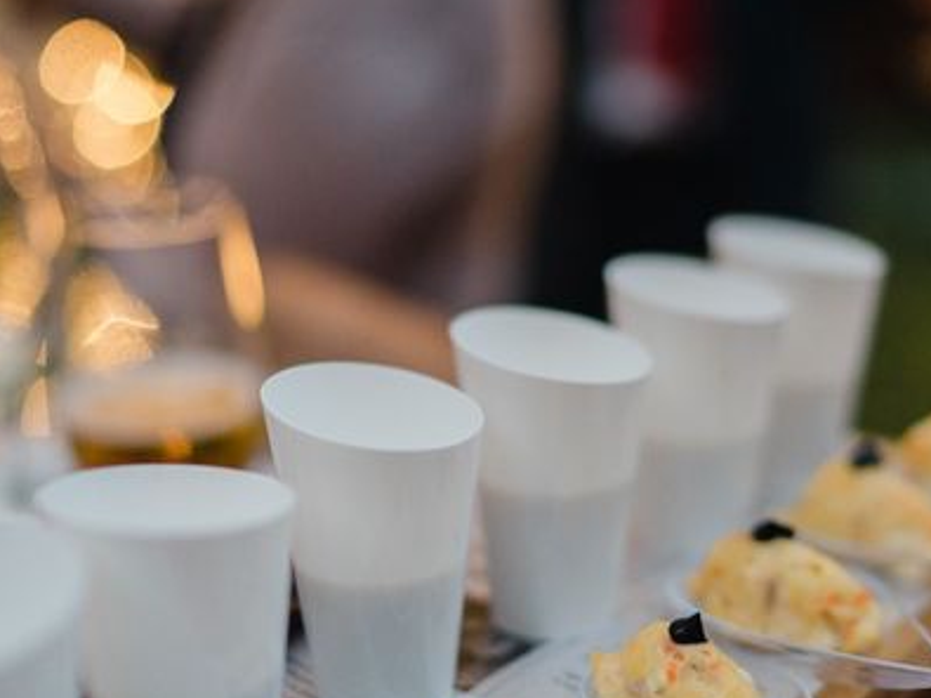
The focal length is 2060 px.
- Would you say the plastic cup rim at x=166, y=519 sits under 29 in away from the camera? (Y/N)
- Y
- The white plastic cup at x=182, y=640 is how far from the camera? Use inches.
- 16.0 in
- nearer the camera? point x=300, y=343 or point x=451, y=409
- point x=451, y=409
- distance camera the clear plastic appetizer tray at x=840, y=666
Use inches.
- 19.0 in
